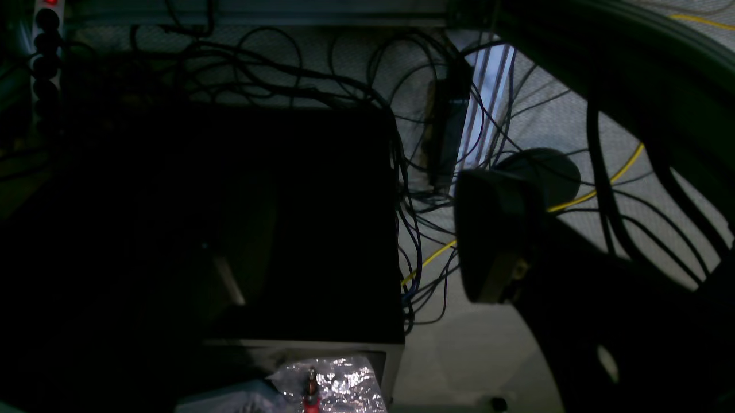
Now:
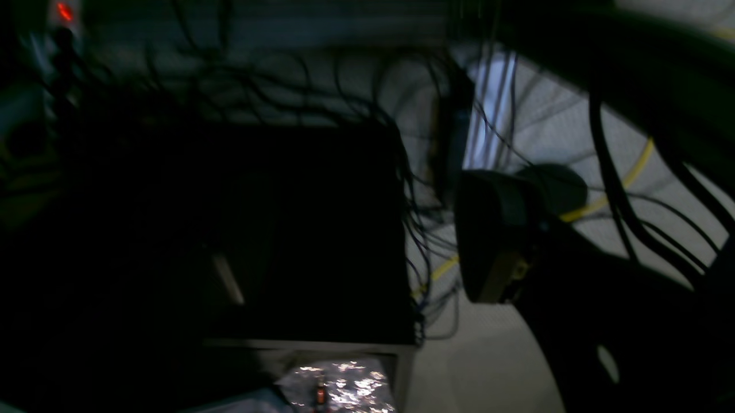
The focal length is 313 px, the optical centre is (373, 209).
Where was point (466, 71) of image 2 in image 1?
[464, 55]
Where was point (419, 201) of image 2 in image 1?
[411, 185]
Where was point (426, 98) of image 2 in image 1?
[423, 82]
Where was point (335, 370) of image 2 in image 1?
[325, 365]
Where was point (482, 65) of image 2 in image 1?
[481, 49]
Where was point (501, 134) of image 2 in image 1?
[496, 120]
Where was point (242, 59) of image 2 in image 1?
[229, 36]
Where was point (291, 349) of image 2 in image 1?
[283, 347]
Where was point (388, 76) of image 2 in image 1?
[383, 57]
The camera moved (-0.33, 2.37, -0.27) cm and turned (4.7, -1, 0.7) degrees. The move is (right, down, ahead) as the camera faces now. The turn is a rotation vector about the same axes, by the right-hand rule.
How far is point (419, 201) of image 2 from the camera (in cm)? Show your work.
Match in image 1: (411, 185)
Lens distortion: small
With the camera's turn undone = (411, 185) rotated by (-4.7, 1, -0.7) degrees = (416, 210)
Parallax in y = 210 - 201 = 9 px, too small to triangulate
Depth ≈ 71.1 cm
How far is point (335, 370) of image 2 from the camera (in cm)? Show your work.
Match in image 1: (325, 365)
Lens distortion: small
With the camera's turn undone = (325, 365) rotated by (-4.7, 1, -0.7) degrees = (331, 399)
Parallax in y = 399 - 370 = 29 px
Pixels from centre = 399 - 209 = 190 px
Depth = (focal length · move down - pixels from centre · move ahead) / parallax = (313 · 2.37 - 190 · (-0.27)) / 29 = (741.81 - (-51.3)) / 29 = 793.11 / 29 = 27.3 cm
